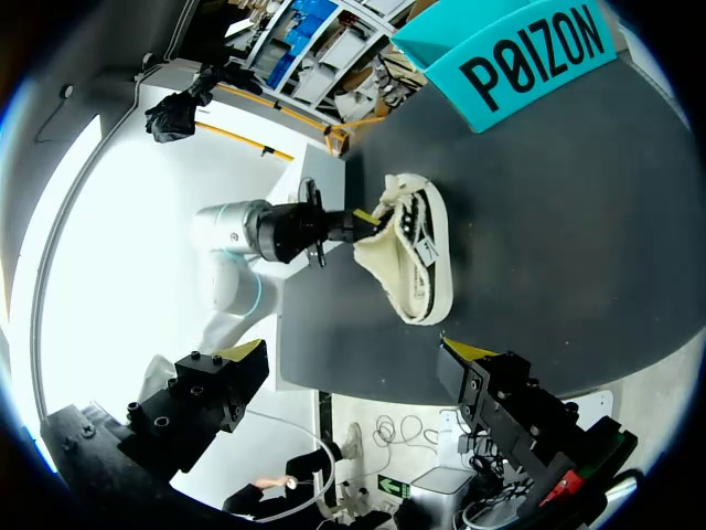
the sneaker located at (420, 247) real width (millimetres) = 139
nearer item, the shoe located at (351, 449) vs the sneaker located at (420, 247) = sneaker
